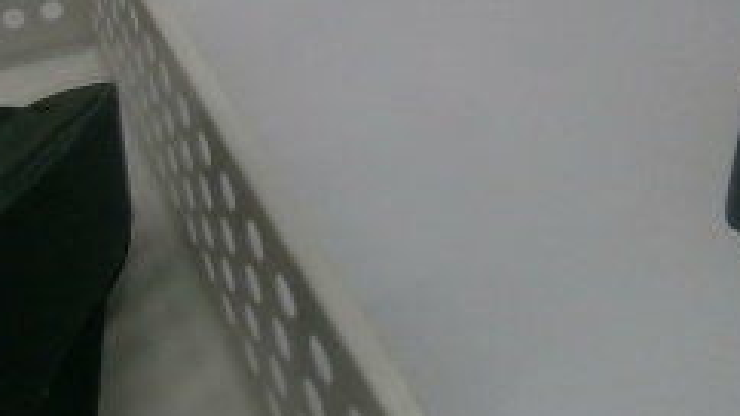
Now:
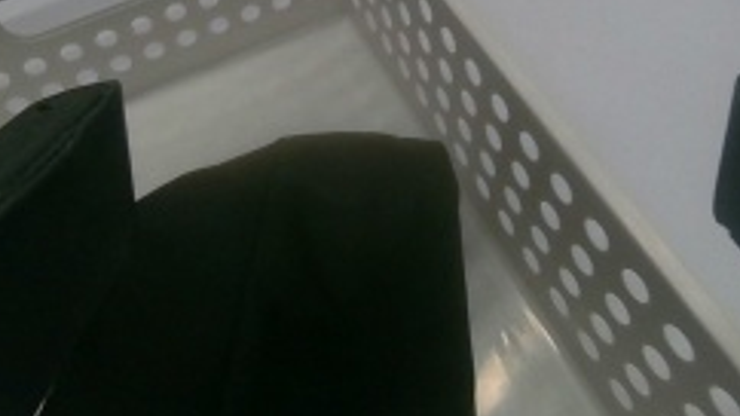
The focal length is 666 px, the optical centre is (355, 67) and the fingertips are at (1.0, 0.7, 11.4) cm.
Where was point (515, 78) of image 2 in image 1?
[196, 73]
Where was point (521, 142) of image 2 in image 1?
[200, 146]
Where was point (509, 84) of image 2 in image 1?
[187, 80]
